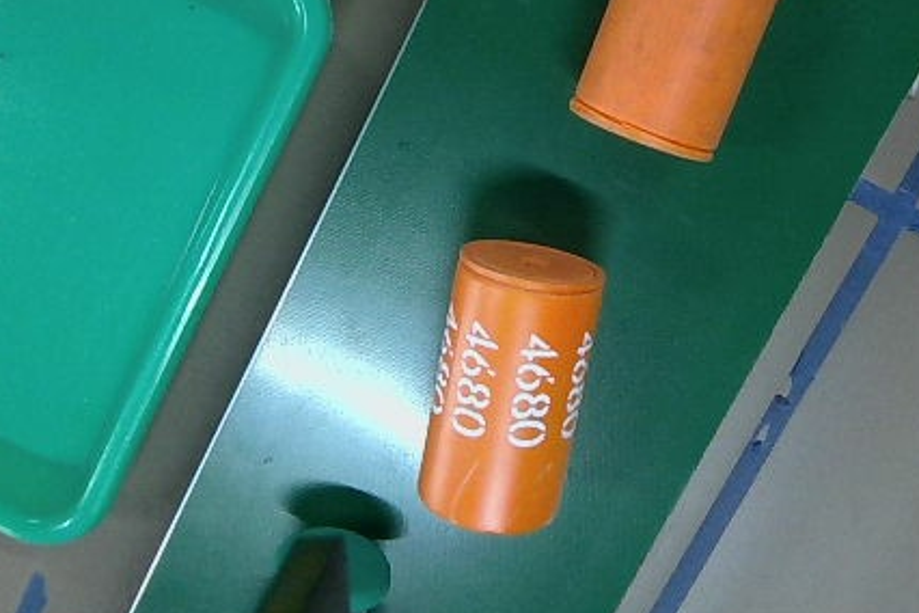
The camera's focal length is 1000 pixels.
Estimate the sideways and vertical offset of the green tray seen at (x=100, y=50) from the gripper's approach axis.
left by 19 centimeters / up by 9 centimeters
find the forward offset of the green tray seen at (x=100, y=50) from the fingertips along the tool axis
23 centimeters
